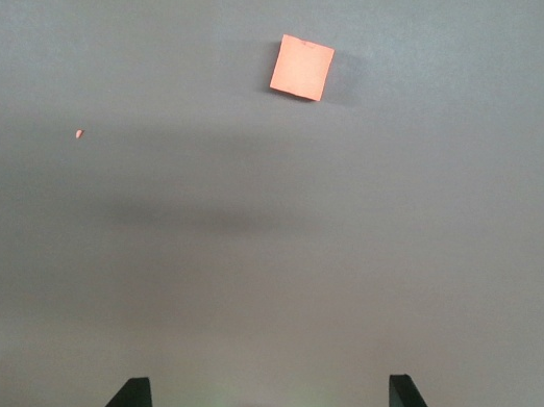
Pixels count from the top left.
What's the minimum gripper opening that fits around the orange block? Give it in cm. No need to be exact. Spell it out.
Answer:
six centimetres
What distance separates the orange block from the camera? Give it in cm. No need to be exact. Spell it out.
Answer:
forty-seven centimetres
